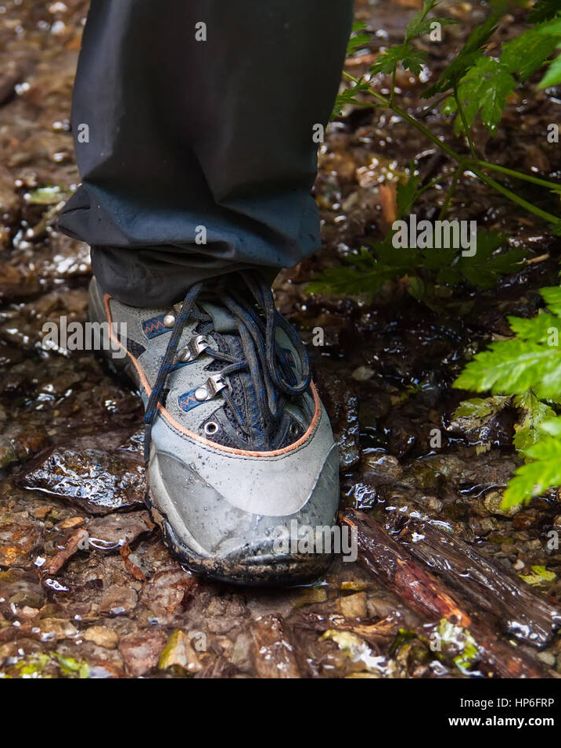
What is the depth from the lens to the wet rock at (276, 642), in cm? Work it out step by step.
Edges: (258, 617), (283, 678)
True size parallel to the image plane ≈ 3.5 cm
Apparent size = sqrt((283 - 258)^2 + (678 - 617)^2) = 66 px
Focal length ≈ 2020 px
Depth = focal length * true size / apparent size = 2020 * 3.5 / 66 = 107.1 cm
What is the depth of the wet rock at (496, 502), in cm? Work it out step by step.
Edges: (486, 493), (512, 516)
True size parallel to the image plane ≈ 2.0 cm
Apparent size = sqrt((512 - 486)^2 + (516 - 493)^2) = 35 px
Depth = focal length * true size / apparent size = 2020 * 2.0 / 35 = 115.4 cm
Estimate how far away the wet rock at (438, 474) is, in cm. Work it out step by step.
Edges: (404, 476), (464, 468)
True size parallel to the image plane ≈ 3.5 cm
Apparent size = sqrt((464 - 404)^2 + (476 - 468)^2) = 61 px
Depth = focal length * true size / apparent size = 2020 * 3.5 / 61 = 115.9 cm
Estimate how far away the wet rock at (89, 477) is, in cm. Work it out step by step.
Edges: (19, 477), (145, 489)
True size parallel to the image plane ≈ 7.4 cm
Apparent size = sqrt((145 - 19)^2 + (489 - 477)^2) = 127 px
Depth = focal length * true size / apparent size = 2020 * 7.4 / 127 = 117.7 cm
